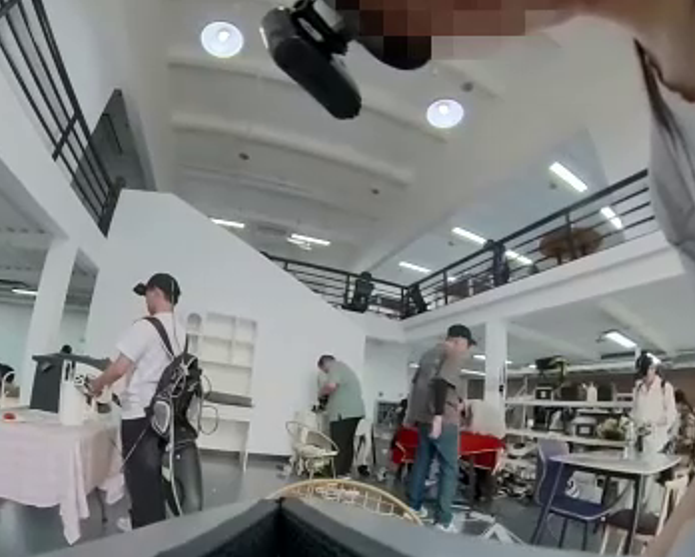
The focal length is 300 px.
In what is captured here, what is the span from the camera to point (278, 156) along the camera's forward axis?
6257 millimetres

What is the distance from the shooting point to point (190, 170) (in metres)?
6.302

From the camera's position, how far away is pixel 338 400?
331.7 centimetres

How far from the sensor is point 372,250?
8.657 meters

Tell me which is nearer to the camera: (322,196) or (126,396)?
(126,396)

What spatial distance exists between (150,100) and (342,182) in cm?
417.9

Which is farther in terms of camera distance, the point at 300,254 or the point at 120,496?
the point at 300,254

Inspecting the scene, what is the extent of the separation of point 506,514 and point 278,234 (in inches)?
308.07

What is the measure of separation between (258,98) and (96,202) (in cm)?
324.7

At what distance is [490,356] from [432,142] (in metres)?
4.219

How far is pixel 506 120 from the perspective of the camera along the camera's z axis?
203.21 inches

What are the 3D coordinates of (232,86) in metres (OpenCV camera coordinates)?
(-1.779, -3.417, 4.806)

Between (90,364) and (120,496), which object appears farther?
(90,364)

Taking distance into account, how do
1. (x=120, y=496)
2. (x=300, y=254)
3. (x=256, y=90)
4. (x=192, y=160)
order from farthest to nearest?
1. (x=300, y=254)
2. (x=192, y=160)
3. (x=256, y=90)
4. (x=120, y=496)

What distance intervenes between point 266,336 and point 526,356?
5.875 metres

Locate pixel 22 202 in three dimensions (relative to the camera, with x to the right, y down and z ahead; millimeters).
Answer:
(-2725, -905, 1776)

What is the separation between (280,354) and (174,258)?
1.945 metres

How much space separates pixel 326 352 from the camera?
4160 mm

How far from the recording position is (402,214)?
7.704 m

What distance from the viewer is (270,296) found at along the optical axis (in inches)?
159.41

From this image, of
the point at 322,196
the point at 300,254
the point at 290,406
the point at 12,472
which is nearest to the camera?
the point at 12,472

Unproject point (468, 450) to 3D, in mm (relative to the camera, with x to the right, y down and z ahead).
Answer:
(1334, 1686, 2760)

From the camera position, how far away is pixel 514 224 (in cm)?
726.4
